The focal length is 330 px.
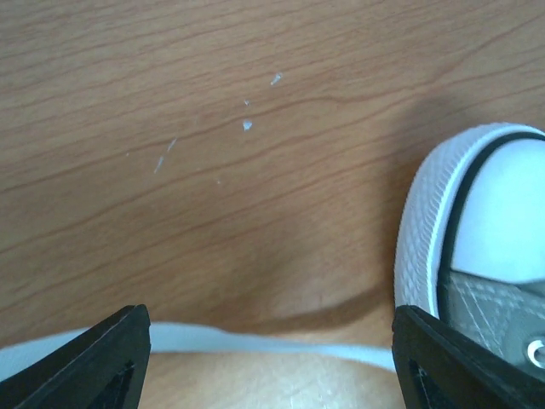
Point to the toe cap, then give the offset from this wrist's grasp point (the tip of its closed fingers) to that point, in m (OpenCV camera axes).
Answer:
[502, 213], offset (0.080, -0.032, 0.018)

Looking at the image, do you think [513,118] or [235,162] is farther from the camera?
[513,118]

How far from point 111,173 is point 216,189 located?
39 mm

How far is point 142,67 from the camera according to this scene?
0.424ft

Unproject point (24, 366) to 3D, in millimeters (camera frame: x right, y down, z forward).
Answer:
(-83, 54, 111)

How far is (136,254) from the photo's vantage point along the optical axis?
0.402ft

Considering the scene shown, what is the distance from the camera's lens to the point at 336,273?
0.139 m

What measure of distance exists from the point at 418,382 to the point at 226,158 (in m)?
0.097

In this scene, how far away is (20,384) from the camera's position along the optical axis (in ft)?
0.190

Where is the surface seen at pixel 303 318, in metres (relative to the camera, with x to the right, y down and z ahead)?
(0.014, 0.045, 0.134)

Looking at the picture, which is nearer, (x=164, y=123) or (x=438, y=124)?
(x=164, y=123)

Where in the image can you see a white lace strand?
(255,342)

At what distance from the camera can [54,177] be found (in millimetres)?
119

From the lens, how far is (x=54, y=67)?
0.122m

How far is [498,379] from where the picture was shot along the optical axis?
0.056 meters

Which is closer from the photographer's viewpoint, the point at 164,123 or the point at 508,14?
the point at 164,123

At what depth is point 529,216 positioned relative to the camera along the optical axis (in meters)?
0.113

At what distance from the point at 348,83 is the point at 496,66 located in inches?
3.31

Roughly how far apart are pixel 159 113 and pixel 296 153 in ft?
0.187
